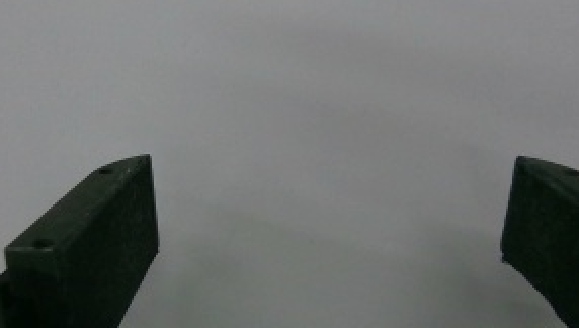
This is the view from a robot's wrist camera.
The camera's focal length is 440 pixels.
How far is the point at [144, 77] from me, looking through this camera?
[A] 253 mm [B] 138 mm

[B] 138 mm

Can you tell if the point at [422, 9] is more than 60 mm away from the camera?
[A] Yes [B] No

[A] Yes

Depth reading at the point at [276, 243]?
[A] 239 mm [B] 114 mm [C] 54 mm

[B] 114 mm

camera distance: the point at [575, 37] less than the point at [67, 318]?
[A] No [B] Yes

[A] No

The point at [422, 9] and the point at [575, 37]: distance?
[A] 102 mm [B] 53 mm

[B] 53 mm

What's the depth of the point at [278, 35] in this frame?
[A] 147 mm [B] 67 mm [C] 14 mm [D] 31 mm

[A] 147 mm

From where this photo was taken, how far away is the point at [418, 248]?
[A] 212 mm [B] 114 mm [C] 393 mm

[B] 114 mm

